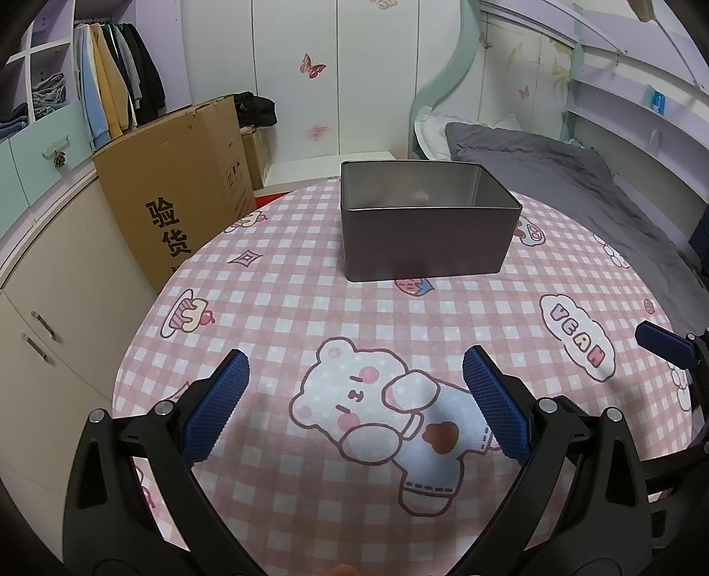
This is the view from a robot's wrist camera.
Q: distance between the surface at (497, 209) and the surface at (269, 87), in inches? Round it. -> Estimated: 51 in.
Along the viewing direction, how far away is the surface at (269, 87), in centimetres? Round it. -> Estimated at 104 cm.
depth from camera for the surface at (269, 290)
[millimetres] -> About 216 mm from the camera.
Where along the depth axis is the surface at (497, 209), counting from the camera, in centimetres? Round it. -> That's 18 cm.
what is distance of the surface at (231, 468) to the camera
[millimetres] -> It's roughly 114 mm from the lens.
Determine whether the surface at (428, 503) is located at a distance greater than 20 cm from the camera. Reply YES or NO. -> NO
